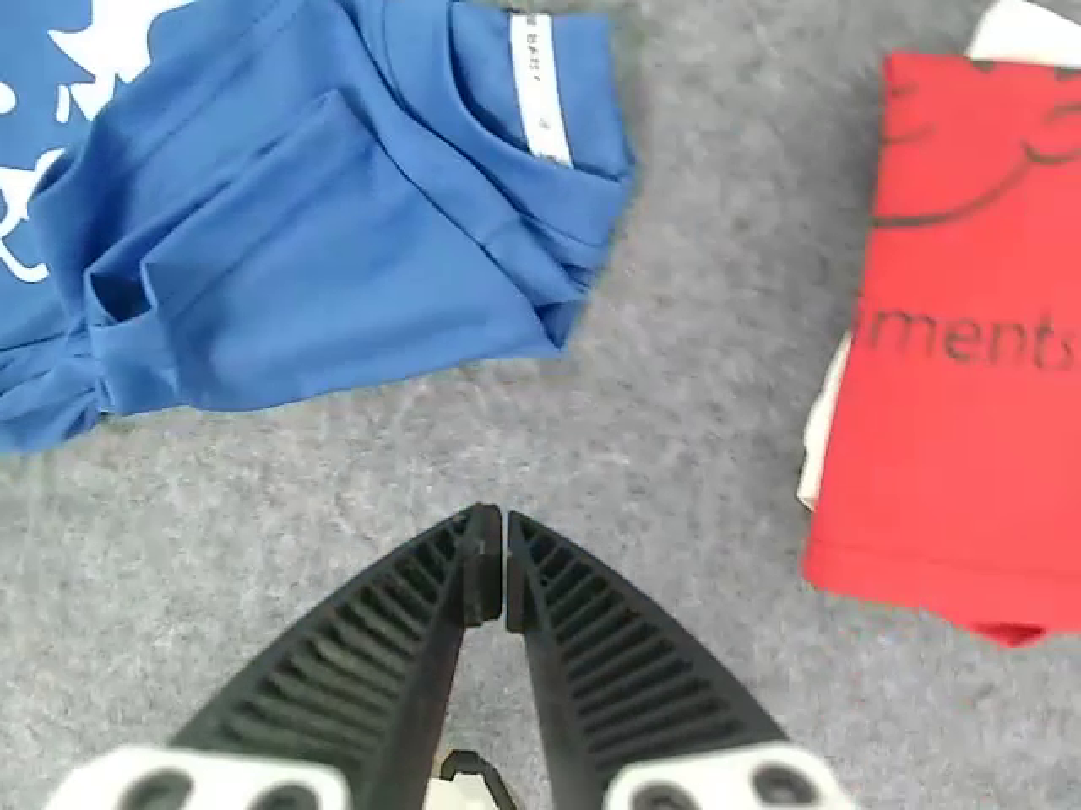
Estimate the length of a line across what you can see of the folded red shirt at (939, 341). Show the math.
True span ~ 16.4 cm
Edges: (939, 54), (939, 615)
Span in the image = 615 - 54 = 561 px
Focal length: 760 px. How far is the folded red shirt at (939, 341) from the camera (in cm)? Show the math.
Distance = focal length * true span / span in the image = 760 * 16.4 / 561 = 22.2 cm
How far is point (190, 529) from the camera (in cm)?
25.8
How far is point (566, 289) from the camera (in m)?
0.233
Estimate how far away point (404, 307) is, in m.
0.227
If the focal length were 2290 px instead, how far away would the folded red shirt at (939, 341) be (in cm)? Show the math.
Distance = focal length * true span / span in the image = 2290 * 16.4 / 561 = 66.9 cm
